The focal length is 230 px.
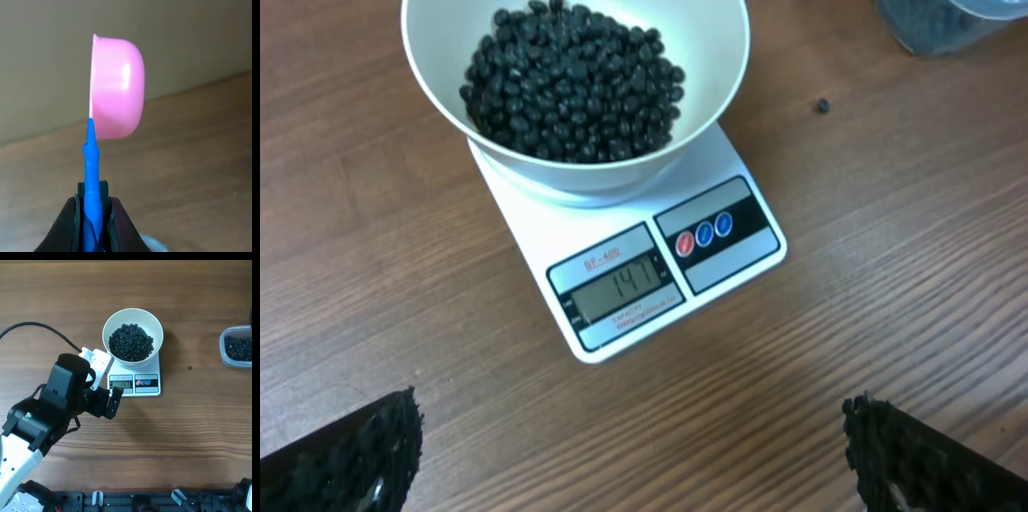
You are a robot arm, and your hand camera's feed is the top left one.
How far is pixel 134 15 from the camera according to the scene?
0.392 metres

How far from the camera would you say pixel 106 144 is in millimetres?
489

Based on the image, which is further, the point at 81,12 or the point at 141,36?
the point at 141,36

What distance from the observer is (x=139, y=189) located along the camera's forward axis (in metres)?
0.421

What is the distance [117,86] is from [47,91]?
34.7cm

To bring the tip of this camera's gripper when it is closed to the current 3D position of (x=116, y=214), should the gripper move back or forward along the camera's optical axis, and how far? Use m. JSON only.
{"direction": "back", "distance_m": 0.018}

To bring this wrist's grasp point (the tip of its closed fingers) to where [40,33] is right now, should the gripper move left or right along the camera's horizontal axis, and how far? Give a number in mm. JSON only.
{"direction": "left", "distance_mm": 129}

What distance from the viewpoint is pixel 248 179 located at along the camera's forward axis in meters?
0.418

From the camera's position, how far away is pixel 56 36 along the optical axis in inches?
14.68

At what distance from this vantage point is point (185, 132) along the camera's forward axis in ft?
1.617

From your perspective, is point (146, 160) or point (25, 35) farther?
point (146, 160)

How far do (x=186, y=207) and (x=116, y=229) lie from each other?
1.178ft

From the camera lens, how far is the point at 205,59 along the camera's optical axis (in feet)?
1.692

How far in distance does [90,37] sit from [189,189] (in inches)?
12.55

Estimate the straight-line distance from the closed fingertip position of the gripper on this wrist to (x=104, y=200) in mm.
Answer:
11

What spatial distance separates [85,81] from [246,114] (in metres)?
0.340

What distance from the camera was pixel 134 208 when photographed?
39.9 centimetres

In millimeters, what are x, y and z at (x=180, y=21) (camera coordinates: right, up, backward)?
(97, 191, -429)

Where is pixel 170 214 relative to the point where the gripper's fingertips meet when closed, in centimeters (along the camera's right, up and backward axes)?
(8.6, -11.1, -29.6)

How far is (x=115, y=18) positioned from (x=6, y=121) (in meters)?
0.311

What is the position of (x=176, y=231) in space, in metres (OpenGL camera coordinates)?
(0.079, -0.167, -0.372)

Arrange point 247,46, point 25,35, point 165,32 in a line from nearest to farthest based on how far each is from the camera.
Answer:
point 25,35 < point 165,32 < point 247,46

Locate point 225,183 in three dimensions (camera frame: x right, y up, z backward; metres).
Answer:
(0.169, -0.098, -0.417)

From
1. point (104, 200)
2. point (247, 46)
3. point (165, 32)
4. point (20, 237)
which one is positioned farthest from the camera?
point (247, 46)

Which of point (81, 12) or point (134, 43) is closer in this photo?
point (81, 12)

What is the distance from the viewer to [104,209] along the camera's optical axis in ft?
0.272

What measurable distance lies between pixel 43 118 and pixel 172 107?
11.57 inches
